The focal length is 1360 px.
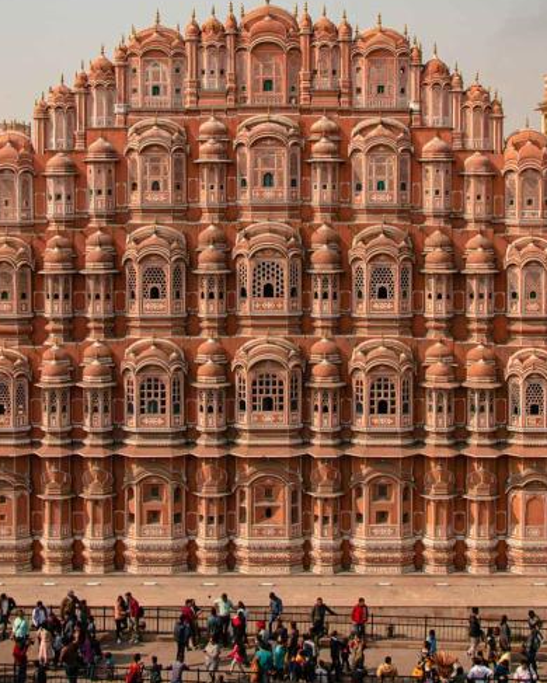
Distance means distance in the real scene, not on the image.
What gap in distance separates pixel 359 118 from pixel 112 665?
24351mm

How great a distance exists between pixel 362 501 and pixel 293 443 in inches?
140

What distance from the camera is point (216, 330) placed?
176 feet

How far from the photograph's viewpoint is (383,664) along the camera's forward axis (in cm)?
4150

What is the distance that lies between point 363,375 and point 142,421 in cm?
887

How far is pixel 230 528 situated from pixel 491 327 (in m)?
13.1

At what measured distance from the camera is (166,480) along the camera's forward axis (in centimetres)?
5345

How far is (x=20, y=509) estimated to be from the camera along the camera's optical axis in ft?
176

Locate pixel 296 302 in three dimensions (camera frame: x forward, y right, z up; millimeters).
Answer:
(53573, 916, 1555)

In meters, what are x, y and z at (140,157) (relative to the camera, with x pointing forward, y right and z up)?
(53.72, -5.26, 7.29)

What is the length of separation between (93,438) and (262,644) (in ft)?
48.1

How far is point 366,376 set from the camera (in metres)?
53.0

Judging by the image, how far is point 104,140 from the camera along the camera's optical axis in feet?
177

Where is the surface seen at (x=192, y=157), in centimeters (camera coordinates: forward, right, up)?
(5442, -324, 739)

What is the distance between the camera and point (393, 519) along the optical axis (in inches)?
2106

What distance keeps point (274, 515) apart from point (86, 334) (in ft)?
34.3

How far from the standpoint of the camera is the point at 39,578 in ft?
174

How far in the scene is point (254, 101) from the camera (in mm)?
54585
